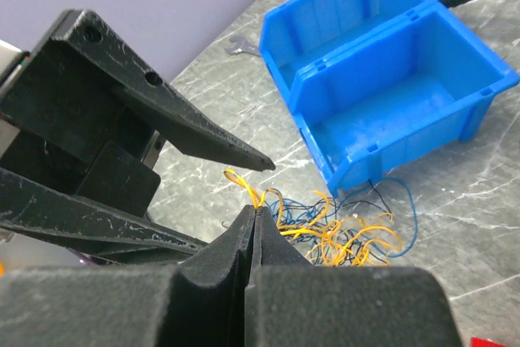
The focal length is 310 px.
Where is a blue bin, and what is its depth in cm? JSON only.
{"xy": [397, 93], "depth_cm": 49.5}
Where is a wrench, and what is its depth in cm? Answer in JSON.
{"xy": [242, 46], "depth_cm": 67.6}
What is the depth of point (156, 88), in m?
0.163
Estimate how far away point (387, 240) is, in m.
0.421
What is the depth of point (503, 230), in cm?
37.8
